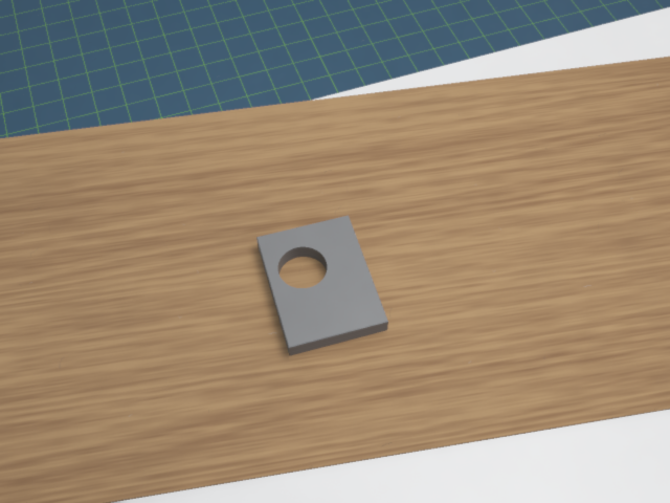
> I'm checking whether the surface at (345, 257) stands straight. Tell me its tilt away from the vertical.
90°
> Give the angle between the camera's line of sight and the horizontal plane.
56°
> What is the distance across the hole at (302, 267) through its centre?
3.0 cm
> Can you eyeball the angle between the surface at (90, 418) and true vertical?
90°
